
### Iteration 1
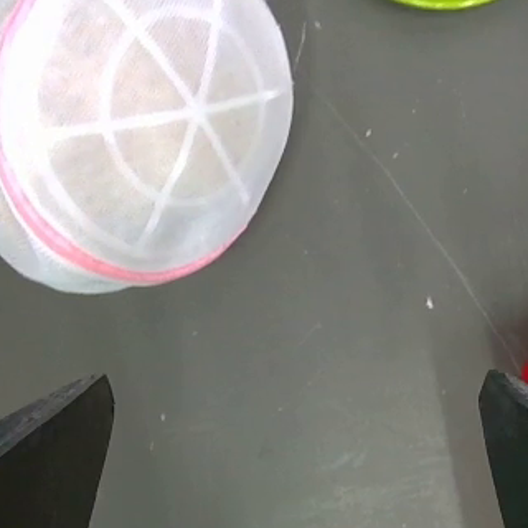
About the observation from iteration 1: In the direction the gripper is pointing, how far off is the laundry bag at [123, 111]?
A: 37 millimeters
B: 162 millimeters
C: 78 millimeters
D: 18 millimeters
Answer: B: 162 millimeters
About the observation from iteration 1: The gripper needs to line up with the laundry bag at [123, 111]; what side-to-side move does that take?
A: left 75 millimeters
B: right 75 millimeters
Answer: A: left 75 millimeters

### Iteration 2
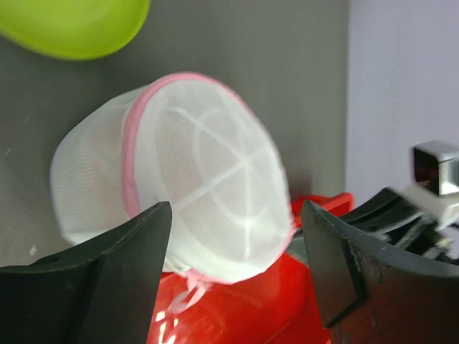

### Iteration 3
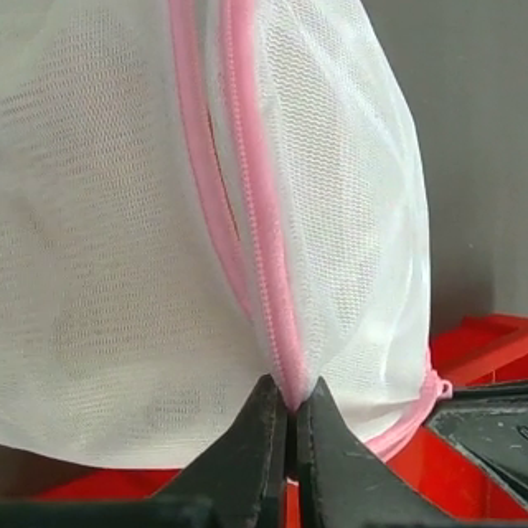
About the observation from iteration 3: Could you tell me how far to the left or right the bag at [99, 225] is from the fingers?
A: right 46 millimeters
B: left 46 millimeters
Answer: B: left 46 millimeters

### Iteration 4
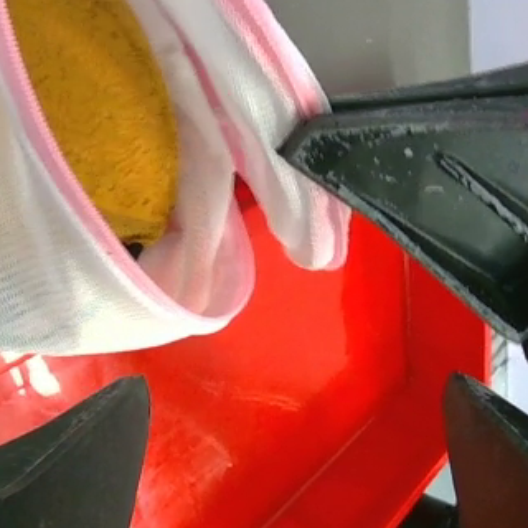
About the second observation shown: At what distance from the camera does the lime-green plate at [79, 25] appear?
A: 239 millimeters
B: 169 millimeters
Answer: A: 239 millimeters
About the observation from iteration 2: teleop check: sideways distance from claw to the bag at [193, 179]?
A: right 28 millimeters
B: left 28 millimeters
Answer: B: left 28 millimeters
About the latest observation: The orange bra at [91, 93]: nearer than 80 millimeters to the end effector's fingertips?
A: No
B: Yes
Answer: A: No
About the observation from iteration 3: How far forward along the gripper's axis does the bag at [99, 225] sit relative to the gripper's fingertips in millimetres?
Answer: 30 millimeters.
